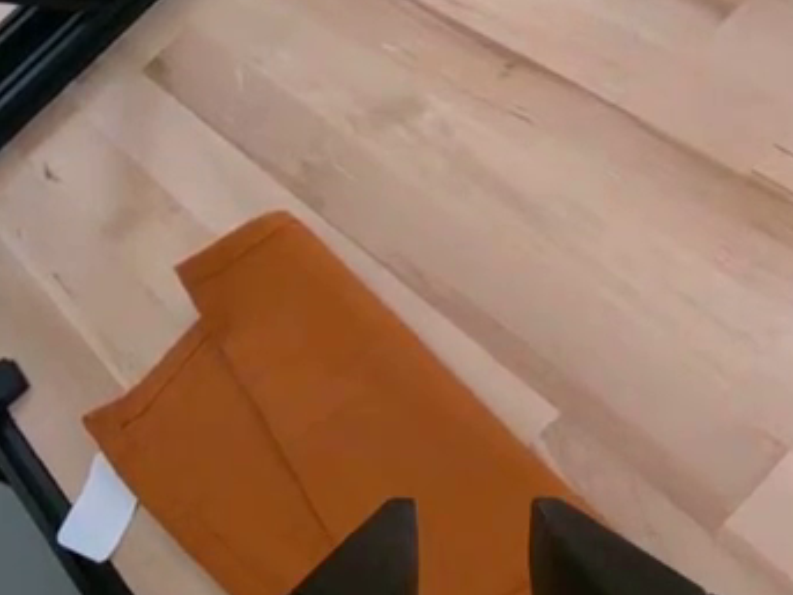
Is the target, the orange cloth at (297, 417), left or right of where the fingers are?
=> From the hand's current position, the orange cloth at (297, 417) is to the left.
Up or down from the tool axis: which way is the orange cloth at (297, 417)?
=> For pointing at the orange cloth at (297, 417), the required vertical shift in the tool frame is down.
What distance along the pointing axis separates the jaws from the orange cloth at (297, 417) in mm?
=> The forward distance from the fingertips along the gripper's pointing direction to the orange cloth at (297, 417) is 235mm.
